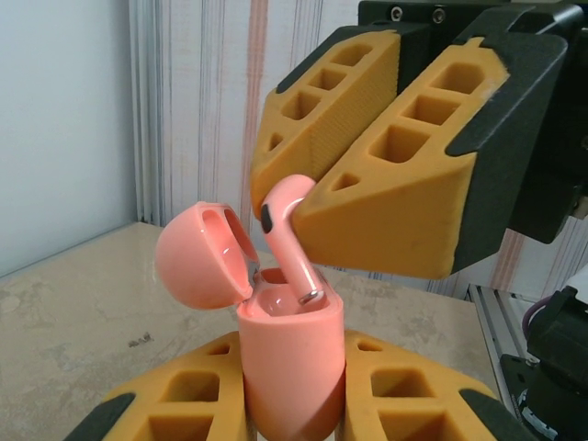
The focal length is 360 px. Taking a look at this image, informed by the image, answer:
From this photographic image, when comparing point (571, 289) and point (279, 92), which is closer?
point (279, 92)

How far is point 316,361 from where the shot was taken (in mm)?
64

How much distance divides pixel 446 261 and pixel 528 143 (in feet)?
0.111

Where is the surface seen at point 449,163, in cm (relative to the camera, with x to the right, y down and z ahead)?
(3.1, -1.1, 6.9)

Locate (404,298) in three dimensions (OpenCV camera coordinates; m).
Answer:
(0.196, 0.137, 0.613)

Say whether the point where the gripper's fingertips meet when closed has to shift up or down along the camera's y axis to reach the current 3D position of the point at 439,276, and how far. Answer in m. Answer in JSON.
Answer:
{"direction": "up", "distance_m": 0.020}

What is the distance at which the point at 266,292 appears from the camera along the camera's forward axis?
7.6 cm

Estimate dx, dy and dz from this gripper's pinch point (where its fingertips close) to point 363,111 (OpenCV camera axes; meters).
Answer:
(0.021, -0.066, 0.012)

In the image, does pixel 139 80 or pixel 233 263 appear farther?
pixel 139 80

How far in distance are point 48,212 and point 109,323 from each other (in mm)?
354

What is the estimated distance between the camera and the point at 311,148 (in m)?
0.098

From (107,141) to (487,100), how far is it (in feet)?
2.819

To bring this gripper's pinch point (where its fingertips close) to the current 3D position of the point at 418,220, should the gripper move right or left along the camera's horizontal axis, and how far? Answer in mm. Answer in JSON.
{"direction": "right", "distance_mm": 26}

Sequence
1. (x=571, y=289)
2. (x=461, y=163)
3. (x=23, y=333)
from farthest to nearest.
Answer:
(x=23, y=333), (x=571, y=289), (x=461, y=163)

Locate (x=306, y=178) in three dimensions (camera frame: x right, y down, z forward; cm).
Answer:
(0.4, -1.0, 8.9)

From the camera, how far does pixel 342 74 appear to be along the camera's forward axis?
0.343ft

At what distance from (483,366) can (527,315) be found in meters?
0.127

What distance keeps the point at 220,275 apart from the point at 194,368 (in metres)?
0.020

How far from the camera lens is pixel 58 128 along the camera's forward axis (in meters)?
0.674

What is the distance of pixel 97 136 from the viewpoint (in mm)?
764

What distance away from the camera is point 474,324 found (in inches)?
21.99

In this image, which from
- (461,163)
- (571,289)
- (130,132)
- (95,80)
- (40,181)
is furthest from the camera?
(130,132)

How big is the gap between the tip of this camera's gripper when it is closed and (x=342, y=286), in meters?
0.549

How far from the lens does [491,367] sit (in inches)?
18.50

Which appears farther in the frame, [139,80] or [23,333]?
[139,80]

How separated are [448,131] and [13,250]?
0.785 m

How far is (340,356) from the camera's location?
0.068m
